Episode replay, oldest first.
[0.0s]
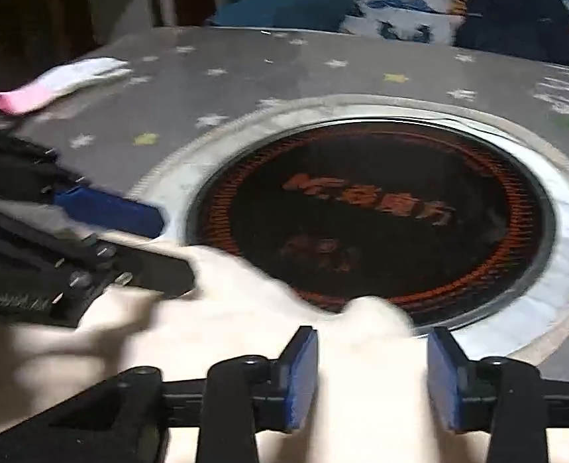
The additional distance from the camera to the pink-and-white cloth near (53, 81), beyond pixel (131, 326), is 334 mm.
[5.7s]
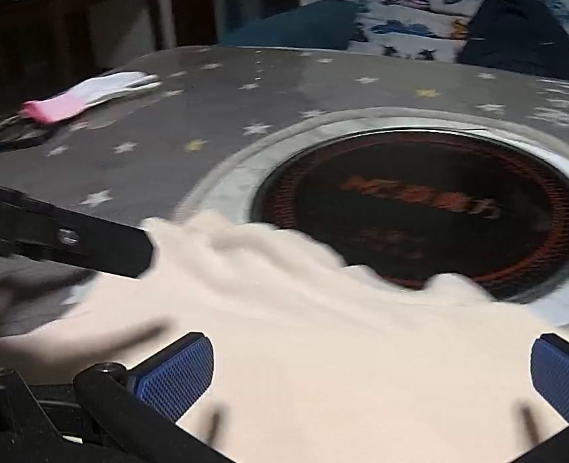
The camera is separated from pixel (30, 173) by 439 mm.
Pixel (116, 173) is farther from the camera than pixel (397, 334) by 195 mm.
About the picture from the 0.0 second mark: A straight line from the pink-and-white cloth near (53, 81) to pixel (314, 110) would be 355 mm long.
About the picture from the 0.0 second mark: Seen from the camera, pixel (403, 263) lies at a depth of 255 mm.
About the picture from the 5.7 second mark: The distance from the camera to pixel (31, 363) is 207 mm.
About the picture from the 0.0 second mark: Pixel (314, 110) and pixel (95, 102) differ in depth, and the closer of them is pixel (314, 110).
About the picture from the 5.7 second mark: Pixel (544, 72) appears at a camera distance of 1297 mm.
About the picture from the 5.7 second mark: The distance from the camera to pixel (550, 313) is 219 mm.
